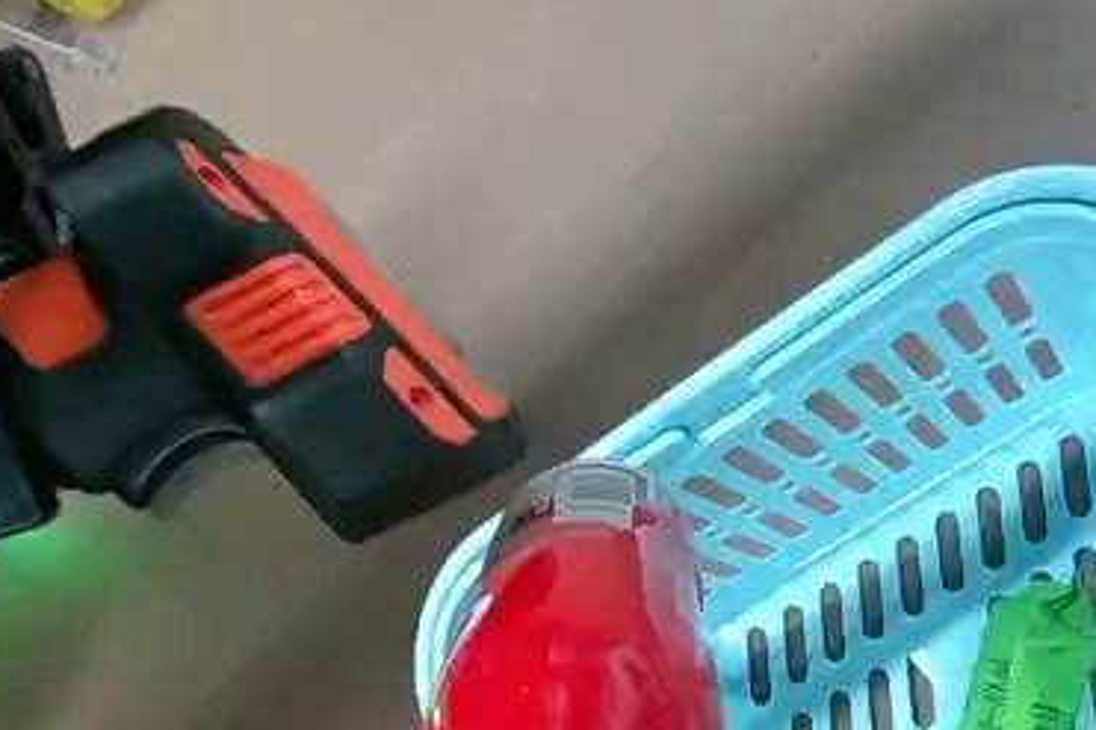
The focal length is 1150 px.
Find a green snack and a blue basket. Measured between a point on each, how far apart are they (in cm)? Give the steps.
Green snack: at (1041, 645), depth ≈ 46.4 cm
Blue basket: at (1047, 382), depth ≈ 50.1 cm
Gap in the image plane ≈ 11.1 cm
Depth gap = 50.1 - 46.4 = 3.7 cm
Total distance = √(gap in the image plane² + depth gap²) = √(11.1² + 3.7²) = 11.7 cm
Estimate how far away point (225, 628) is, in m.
0.741
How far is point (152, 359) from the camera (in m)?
0.231
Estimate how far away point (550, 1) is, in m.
0.693
